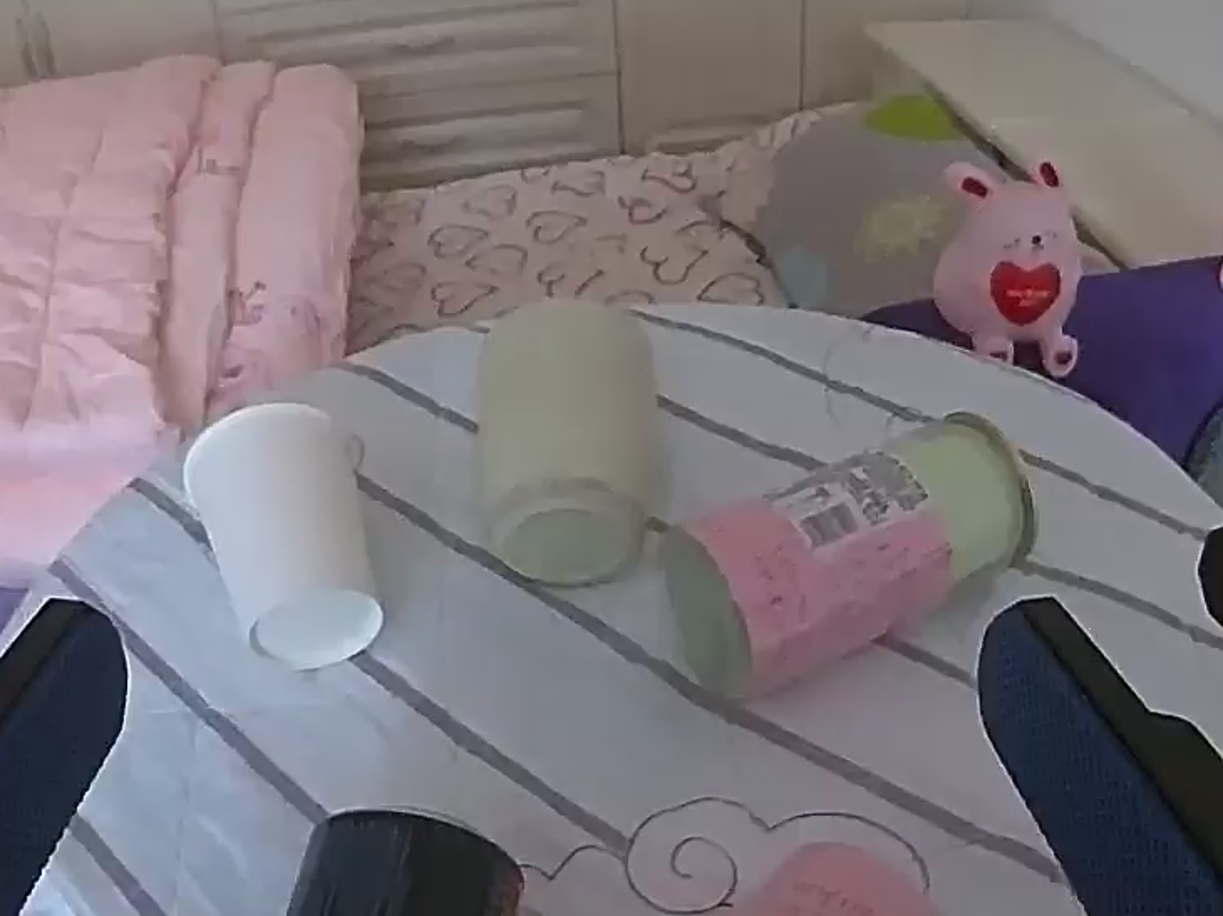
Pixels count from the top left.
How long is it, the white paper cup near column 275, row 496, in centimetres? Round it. 11 centimetres
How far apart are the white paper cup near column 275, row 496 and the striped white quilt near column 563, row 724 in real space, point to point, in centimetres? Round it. 14 centimetres
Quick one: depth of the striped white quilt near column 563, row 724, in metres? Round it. 0.35 metres
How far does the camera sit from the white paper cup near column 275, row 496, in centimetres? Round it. 38 centimetres
